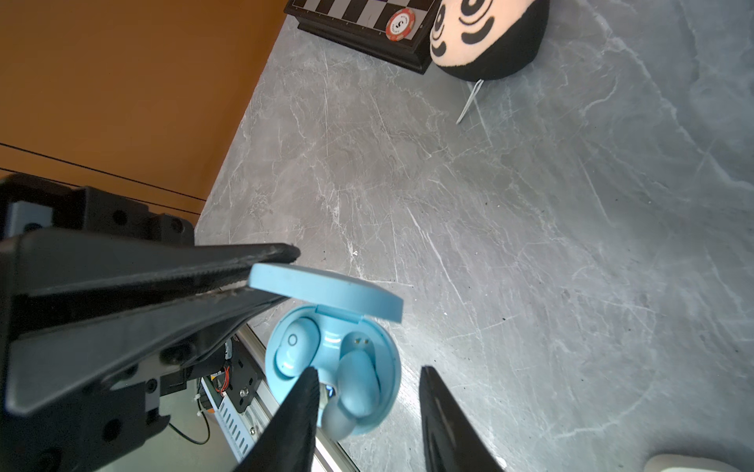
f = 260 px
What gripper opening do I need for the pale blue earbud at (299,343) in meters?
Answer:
0.014 meters.
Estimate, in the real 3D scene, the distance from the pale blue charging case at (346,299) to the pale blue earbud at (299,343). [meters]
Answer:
0.039 meters.
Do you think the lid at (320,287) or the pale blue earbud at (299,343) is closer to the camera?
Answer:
The lid.
